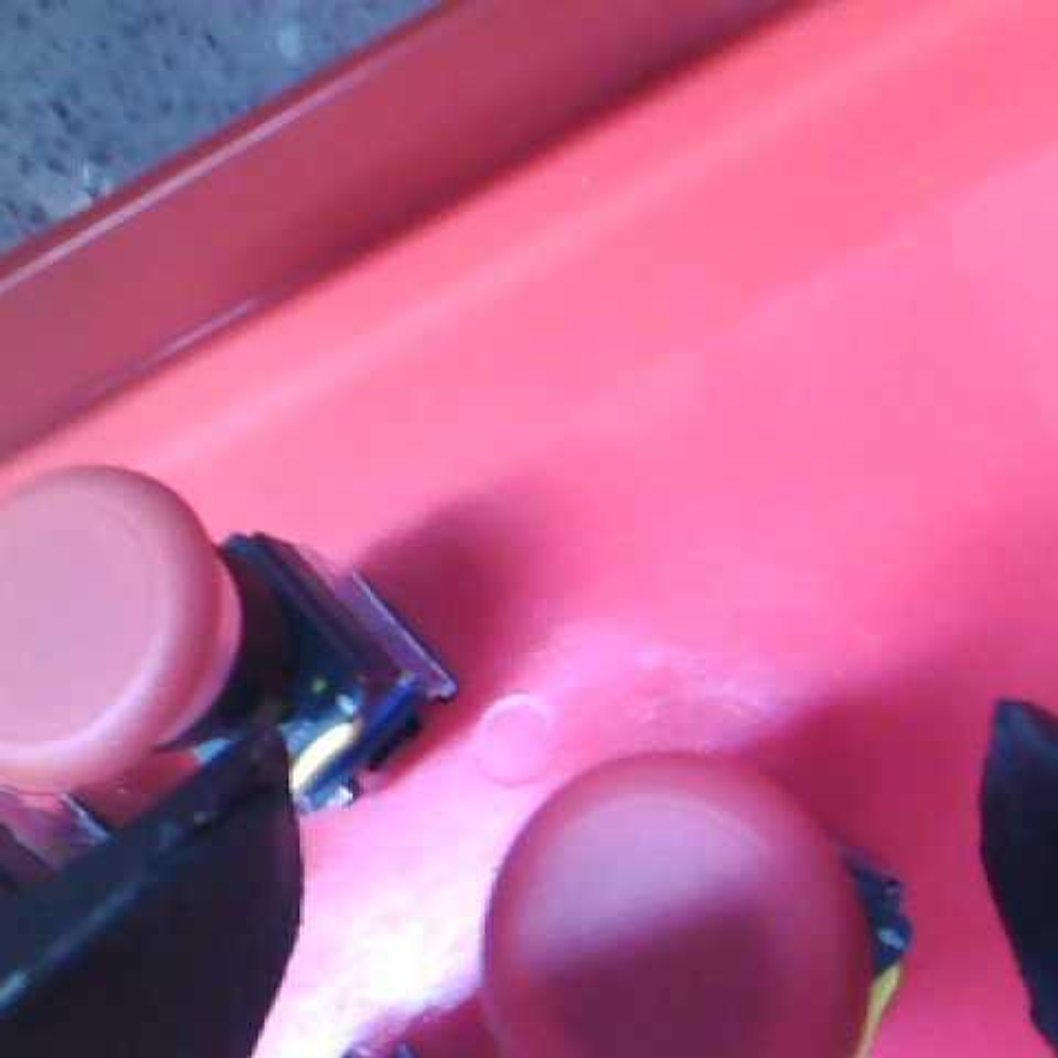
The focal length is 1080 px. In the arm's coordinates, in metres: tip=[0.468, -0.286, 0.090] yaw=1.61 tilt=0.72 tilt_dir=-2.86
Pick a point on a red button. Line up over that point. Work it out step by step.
Red button: at (671, 904)
Spot straight below the gripper: (655, 802)
Gap right in the picture ≈ 0.004 m
Gap up in the picture ≈ -0.010 m
Picture right, in the arm's axes = (cos(yaw), sin(yaw)) = (cos(1.61), sin(1.61)) = (-0.039, 0.999)
Picture up, in the arm's axes = (-sin(yaw), cos(yaw)) = (-0.999, -0.039)
Move = gap right × picture right + gap up × picture up = 0.004 × (-0.039, 0.999) + (-0.010) × (-0.999, -0.039) = (0.010, 0.004) m
Goal = tip + move = (0.468, -0.286) + (0.010, 0.004) = (0.478, -0.282) m
Distance to move = √(0.010² + 0.004²) = 0.011 m
Lined up before moving (within 0.02 m)? 0.011 < 0.02, so yes
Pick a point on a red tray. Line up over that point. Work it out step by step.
Red tray: at (856, 375)
Spot straight below the gripper: (655, 802)
Gap right in the picture ≈ 0.025 m
Gap up in the picture ≈ 0.076 m
Picture right, in the arm's axes = (cos(yaw), sin(yaw)) = (cos(1.61), sin(1.61)) = (-0.039, 0.999)
Picture up, in the arm's axes = (-sin(yaw), cos(yaw)) = (-0.999, -0.039)
Move = gap right × picture right + gap up × picture up = 0.025 × (-0.039, 0.999) + 0.076 × (-0.999, -0.039) = (-0.077, 0.022) m
Goal = tip + move = (0.468, -0.286) + (-0.077, 0.022) = (0.391, -0.264) m
Distance to move = √((-0.077)² + 0.022²) = 0.080 m
Lined up before moving (within 0.02 m)? 0.080 ≥ 0.02, so no
